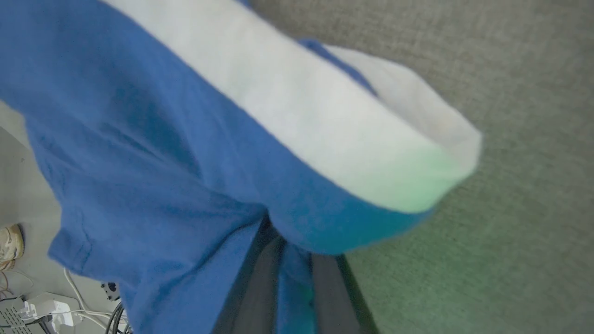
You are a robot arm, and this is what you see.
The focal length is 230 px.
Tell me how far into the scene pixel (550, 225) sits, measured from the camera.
Around 5.9 centimeters.

